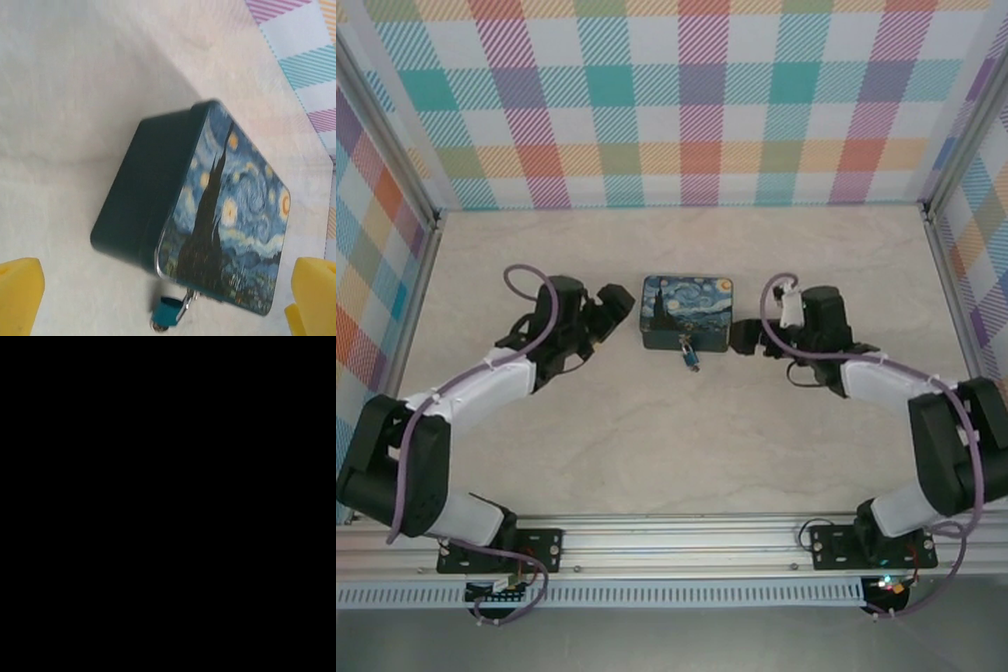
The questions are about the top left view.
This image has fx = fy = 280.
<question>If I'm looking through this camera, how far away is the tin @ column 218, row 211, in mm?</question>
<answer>196 mm</answer>
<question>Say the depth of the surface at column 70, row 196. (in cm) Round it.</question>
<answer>20 cm</answer>
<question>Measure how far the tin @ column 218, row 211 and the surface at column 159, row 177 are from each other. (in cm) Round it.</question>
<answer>5 cm</answer>
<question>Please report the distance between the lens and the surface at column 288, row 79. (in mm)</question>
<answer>537 mm</answer>
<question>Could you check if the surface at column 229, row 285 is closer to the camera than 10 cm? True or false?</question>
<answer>False</answer>
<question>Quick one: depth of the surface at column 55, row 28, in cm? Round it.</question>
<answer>19 cm</answer>
